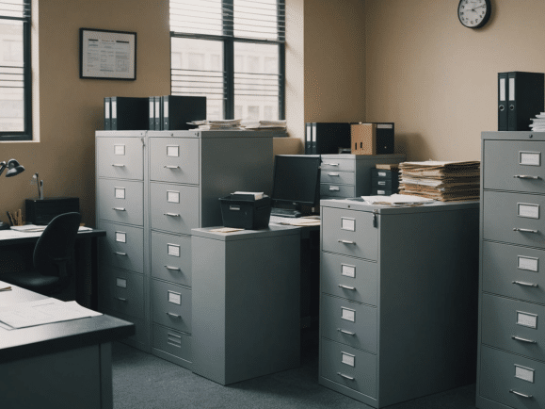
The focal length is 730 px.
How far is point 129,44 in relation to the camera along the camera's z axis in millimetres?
5122

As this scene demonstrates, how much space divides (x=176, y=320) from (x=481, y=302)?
1.74 meters

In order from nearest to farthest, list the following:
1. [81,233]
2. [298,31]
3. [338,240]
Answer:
[338,240] → [81,233] → [298,31]

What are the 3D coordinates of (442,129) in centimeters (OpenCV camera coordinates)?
(127, -56, 552)

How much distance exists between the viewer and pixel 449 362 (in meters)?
3.84

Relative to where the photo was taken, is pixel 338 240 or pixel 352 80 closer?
pixel 338 240

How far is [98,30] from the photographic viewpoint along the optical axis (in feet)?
16.4

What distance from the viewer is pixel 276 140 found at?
5.77 metres

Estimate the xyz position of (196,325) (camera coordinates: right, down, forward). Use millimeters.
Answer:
(-423, 670, 4051)

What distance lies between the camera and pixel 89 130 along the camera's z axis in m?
5.06

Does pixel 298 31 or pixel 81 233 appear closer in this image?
pixel 81 233

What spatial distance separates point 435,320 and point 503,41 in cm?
229

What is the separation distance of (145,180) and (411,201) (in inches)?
66.5

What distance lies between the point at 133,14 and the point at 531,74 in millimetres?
2810

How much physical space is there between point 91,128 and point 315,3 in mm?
2135

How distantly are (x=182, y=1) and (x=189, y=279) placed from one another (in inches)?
94.3

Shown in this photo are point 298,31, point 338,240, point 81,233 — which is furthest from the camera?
point 298,31

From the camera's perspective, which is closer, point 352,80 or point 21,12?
point 21,12

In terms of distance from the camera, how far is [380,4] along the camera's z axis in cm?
604

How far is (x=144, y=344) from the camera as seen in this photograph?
4.55m

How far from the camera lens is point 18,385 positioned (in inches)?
76.7

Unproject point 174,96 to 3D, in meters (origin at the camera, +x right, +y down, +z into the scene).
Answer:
(-0.59, -0.65, 4.43)

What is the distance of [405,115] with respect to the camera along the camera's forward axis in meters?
5.83
